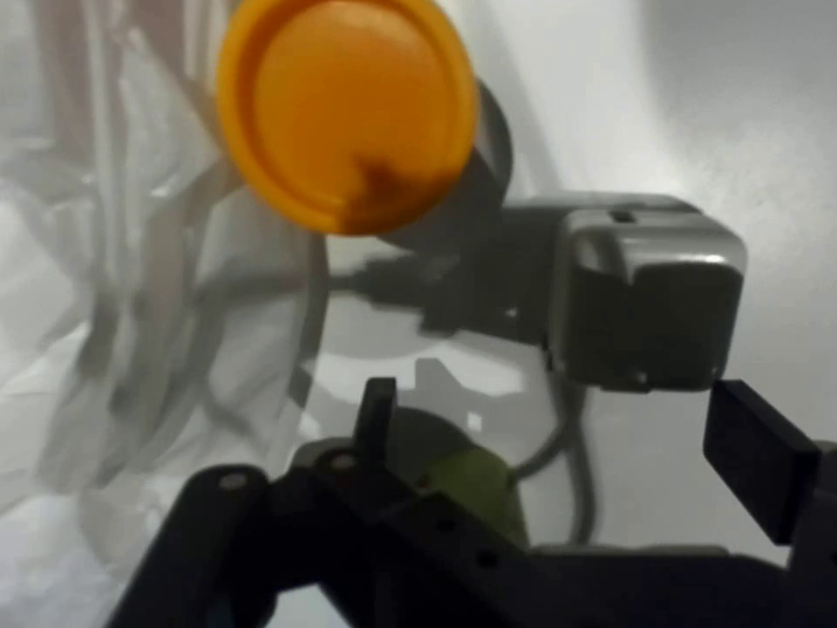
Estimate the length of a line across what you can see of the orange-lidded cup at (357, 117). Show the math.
Actual span ≈ 5.0 cm
Opposite edges: (218, 117), (477, 117)
Apparent span = 477 − 218 = 259 px
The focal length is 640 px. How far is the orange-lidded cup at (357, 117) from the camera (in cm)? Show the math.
Depth = focal length × actual span / apparent span = 640 × 5.0 / 259 = 12.4 cm
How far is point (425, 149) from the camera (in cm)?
12.6
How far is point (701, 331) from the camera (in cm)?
14.7
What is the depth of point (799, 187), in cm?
17.9
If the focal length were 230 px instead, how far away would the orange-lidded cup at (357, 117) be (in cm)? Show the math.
Depth = focal length × actual span / apparent span = 230 × 5.0 / 259 = 4.4 cm
